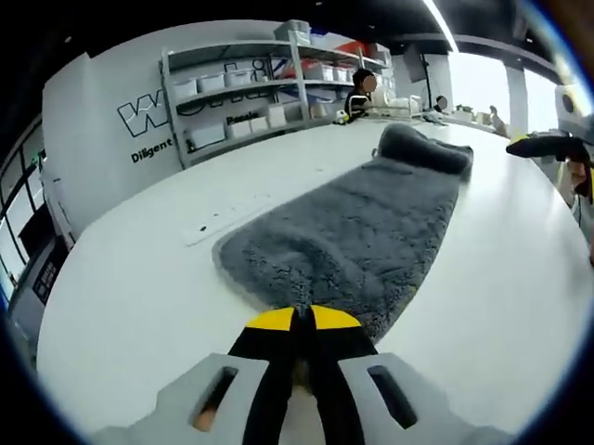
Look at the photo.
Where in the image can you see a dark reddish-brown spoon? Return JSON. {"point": null}
